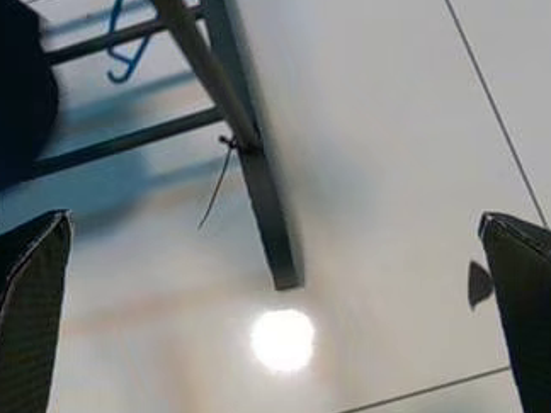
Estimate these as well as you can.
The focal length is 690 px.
Q: Depth reading at pixel (38, 337) in cm? Tell me briefly.
A: About 8.9cm from the camera.
Q: Is the floor located at (427, 89) nearer the camera than pixel (50, 255), or is it the reverse? Tell me briefly.
A: The nearer one is pixel (50, 255).
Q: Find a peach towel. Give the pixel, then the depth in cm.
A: The camera can't see the peach towel from here.
Q: the depth at pixel (291, 84) in cm? Tell me briefly.
A: Estimated at 70.3cm.
